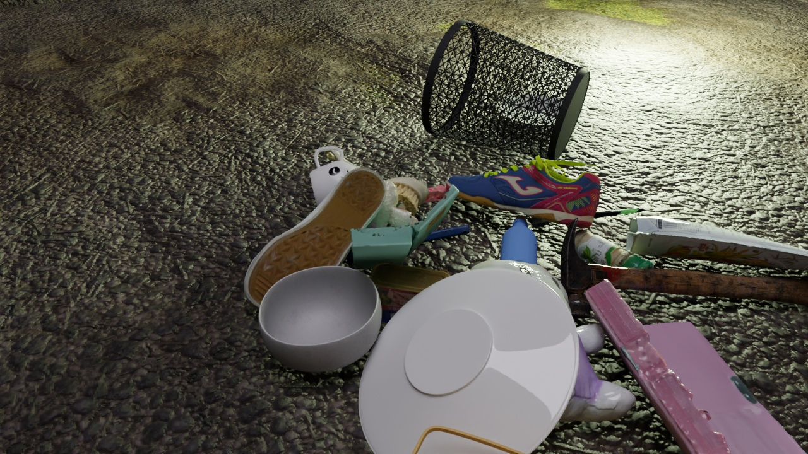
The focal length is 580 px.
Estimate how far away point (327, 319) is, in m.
0.606
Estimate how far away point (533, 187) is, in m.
0.810
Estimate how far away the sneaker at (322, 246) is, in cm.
75.2
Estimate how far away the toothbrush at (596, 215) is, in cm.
88.2
